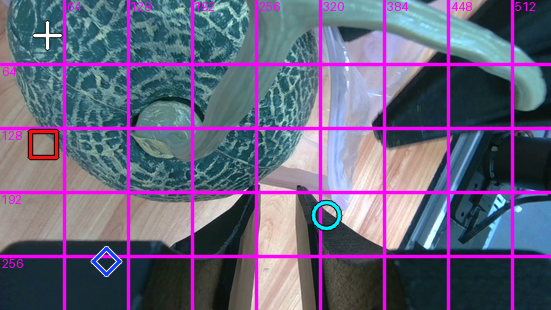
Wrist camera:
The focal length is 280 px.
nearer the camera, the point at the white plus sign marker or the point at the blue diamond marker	The point at the blue diamond marker.
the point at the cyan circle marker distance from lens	10 centimeters.
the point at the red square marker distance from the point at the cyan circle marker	17 centimeters.
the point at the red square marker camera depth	16 centimeters.
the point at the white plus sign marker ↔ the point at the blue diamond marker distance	7 centimeters.
